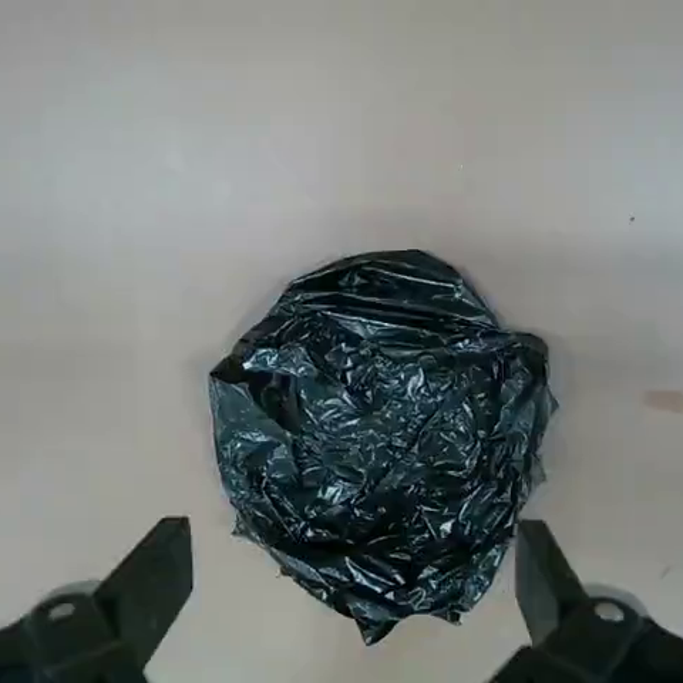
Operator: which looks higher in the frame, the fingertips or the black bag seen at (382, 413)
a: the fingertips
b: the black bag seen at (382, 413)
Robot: b: the black bag seen at (382, 413)
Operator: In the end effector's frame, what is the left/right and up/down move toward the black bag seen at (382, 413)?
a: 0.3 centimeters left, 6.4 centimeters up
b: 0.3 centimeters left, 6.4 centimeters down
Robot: b: 0.3 centimeters left, 6.4 centimeters down
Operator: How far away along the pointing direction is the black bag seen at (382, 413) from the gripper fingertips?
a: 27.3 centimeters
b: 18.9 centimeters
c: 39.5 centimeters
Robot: c: 39.5 centimeters
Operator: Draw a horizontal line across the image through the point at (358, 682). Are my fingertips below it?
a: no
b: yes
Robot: a: no
